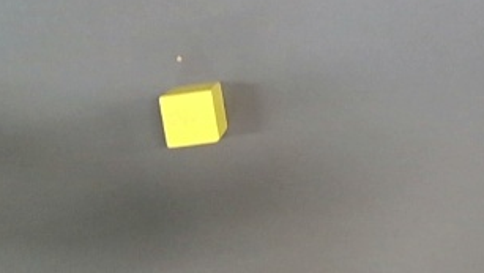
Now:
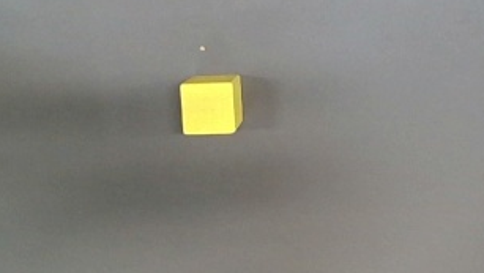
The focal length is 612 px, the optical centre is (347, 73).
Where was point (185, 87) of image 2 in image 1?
[164, 99]
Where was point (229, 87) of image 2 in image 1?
[209, 95]
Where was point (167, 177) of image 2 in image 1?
[157, 192]
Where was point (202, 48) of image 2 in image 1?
[179, 58]
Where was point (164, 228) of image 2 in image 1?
[159, 243]
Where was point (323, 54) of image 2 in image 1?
[302, 52]
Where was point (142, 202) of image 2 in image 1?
[135, 220]
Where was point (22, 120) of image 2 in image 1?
[5, 149]
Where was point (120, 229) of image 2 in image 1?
[115, 249]
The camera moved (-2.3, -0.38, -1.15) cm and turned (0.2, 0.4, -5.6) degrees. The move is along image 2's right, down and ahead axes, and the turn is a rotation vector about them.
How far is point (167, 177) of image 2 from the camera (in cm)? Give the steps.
In image 1: (157, 192)
Lens distortion: small
With the camera's turn undone = (157, 192) rotated by (-0.2, -0.4, 5.6) degrees = (141, 175)
Disparity in x = 141 − 167 = -26 px
Pixels from centre = 141 − 347 = -206 px
Depth = (focal length × move right − pixels from centre × move ahead) / disparity = (612 × (-2.3) − (-206) × (-1.15)) / (-26) = (-1407.6 − 236.9) / (-26) = -1644.5 / (-26) = 63.2 cm
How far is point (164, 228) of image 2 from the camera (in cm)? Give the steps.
In image 1: (159, 243)
Lens distortion: small
With the camera's turn undone = (159, 243) rotated by (-0.2, -0.4, 5.6) degrees = (138, 226)
Disparity in x = 138 − 164 = -26 px
Pixels from centre = 138 − 347 = -209 px
Depth = (focal length × move right − pixels from centre × move ahead) / disparity = (612 × (-2.3) − (-209) × (-1.15)) / (-26) = (-1407.6 − 240.35) / (-26) = -1647.95 / (-26) = 63.4 cm
